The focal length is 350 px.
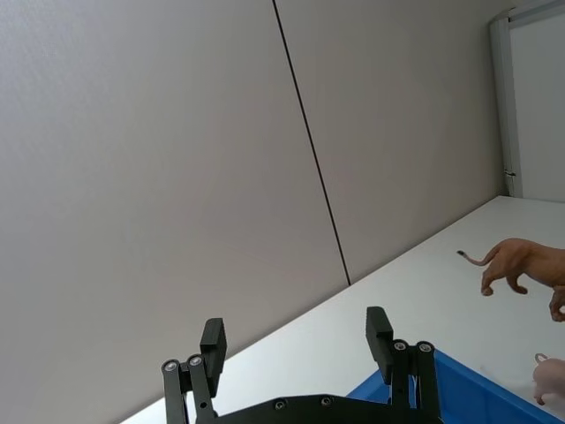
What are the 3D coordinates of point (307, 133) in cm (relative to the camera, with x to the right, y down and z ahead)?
(3.7, -11.2, 53.6)

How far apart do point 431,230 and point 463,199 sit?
10.5 centimetres

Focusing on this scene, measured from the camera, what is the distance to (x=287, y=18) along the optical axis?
49.8 centimetres

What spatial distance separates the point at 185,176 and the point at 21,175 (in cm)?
17.8

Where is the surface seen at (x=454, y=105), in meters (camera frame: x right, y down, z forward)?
(0.326, -0.193, 0.660)

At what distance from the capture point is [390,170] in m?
0.618

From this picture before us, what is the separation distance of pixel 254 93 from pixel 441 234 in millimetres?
453

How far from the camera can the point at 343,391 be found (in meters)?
0.394

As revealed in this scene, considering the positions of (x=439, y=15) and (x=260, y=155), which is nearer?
(x=260, y=155)

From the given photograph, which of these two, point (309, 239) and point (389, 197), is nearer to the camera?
point (309, 239)

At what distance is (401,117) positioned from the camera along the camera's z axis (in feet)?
2.005

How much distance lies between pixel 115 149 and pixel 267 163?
20.3cm

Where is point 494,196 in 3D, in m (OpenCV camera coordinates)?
(0.463, -0.022, 0.757)

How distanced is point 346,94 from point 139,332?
46.1cm

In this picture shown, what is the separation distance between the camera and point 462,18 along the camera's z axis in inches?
24.98

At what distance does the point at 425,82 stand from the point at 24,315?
0.686m

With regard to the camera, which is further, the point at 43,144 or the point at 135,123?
the point at 135,123

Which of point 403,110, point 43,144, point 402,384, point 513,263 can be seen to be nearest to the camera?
point 402,384

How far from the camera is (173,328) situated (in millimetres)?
470

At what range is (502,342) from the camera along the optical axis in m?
0.397

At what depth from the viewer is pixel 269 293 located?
0.536m

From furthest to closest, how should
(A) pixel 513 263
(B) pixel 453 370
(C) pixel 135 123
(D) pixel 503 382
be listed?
1. (C) pixel 135 123
2. (D) pixel 503 382
3. (B) pixel 453 370
4. (A) pixel 513 263

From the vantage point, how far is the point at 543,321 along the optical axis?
409 millimetres
